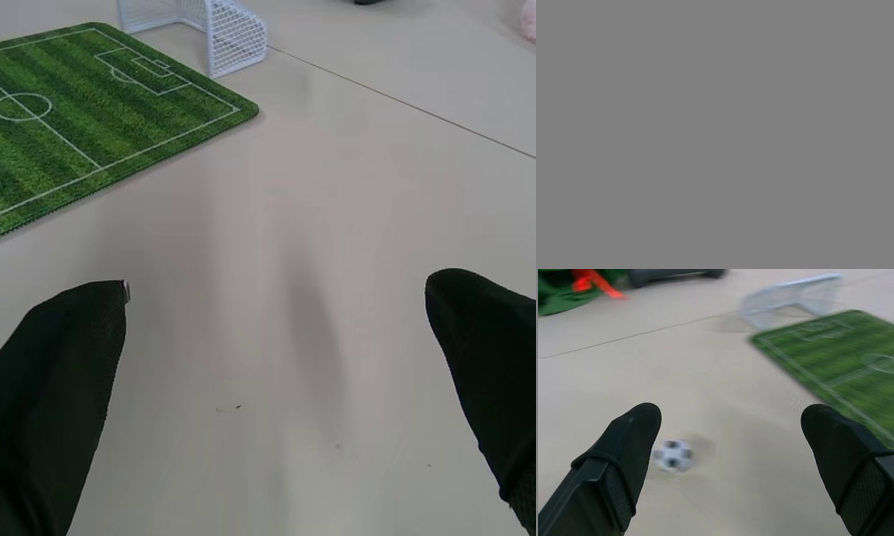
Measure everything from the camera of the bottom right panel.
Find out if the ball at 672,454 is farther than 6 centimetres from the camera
Yes
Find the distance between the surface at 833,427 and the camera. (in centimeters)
7.9 centimetres
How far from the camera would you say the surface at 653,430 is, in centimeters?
9.5 centimetres
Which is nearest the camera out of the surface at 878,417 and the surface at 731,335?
The surface at 878,417
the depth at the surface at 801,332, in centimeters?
25.6 centimetres
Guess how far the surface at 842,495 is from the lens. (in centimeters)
7.1 centimetres
